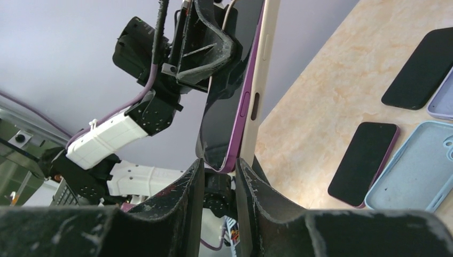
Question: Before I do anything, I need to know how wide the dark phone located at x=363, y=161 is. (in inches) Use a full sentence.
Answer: Measured across, the dark phone located at x=363, y=161 comes to 2.5 inches.

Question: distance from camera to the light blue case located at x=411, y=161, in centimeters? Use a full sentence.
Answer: In this image, the depth of the light blue case located at x=411, y=161 is roughly 32.1 centimeters.

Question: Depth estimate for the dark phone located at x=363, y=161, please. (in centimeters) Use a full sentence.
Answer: In camera coordinates, the dark phone located at x=363, y=161 has a depth of 37.6 centimeters.

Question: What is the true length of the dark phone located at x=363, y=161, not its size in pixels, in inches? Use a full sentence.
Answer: The longest measurement of the dark phone located at x=363, y=161 is around 5.7 inches.

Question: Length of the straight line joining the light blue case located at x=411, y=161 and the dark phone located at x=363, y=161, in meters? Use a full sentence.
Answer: The Euclidean distance from the light blue case located at x=411, y=161 to the dark phone located at x=363, y=161 measures 0.066 meters.

